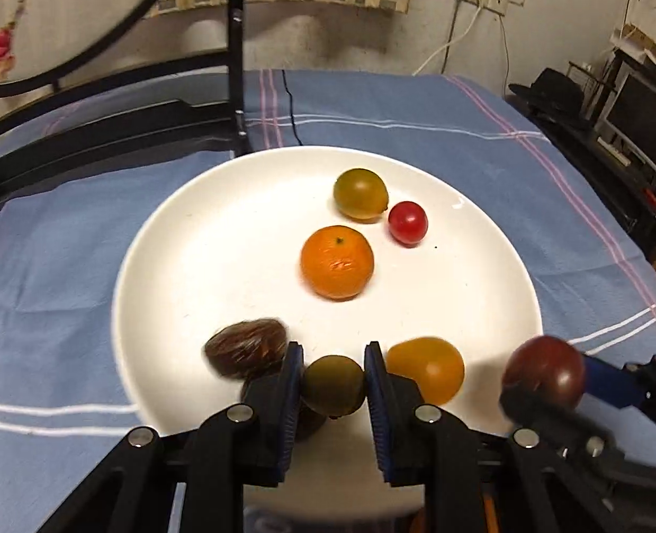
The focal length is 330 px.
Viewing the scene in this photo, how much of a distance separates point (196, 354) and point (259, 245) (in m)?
0.087

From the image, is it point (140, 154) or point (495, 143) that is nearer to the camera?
point (140, 154)

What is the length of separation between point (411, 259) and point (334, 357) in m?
0.128

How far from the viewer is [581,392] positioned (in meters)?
0.099

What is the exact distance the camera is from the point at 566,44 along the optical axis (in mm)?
825

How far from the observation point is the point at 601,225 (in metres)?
0.282

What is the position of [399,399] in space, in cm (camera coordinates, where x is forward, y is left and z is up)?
(8.8, -2.1, -3.9)

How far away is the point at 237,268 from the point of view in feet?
0.675

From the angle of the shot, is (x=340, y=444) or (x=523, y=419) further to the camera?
(x=340, y=444)

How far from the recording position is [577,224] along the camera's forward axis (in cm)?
28.4

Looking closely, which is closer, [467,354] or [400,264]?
[467,354]

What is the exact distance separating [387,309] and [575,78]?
4.588 feet

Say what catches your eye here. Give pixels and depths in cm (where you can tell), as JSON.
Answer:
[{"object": "mandarin", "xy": [337, 262], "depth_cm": 18.0}, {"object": "yellow-orange tomato", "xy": [427, 368], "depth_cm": 14.1}, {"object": "white plate", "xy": [188, 263], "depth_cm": 19.8}, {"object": "red cherry tomato", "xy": [408, 222], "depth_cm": 21.8}, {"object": "small olive-green fruit", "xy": [334, 384], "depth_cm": 11.0}, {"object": "black cable", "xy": [291, 105]}]

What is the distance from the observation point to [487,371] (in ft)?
0.556

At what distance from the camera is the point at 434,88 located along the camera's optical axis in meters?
0.470

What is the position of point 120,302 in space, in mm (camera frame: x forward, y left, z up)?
(148, 111, -19)

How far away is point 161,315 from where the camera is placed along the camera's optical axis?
17.0 cm

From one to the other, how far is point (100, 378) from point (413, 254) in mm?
225
